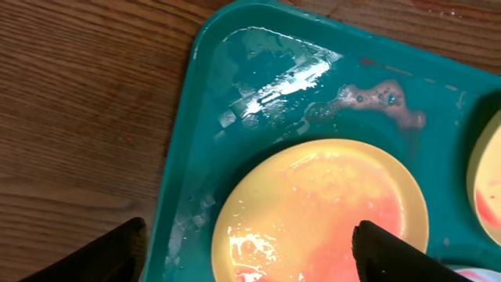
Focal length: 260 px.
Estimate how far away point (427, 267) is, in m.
0.061
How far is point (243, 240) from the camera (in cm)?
21.8
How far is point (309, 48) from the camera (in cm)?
19.9
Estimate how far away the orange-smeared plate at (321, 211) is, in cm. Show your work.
Actual size ~ 17.3 cm
Opposite edges: (221, 210), (426, 210)
Size in the image = 426 - 221 = 205 px
Depth = focal length * actual size / size in the image = 260 * 17.3 / 205 = 21.9 cm
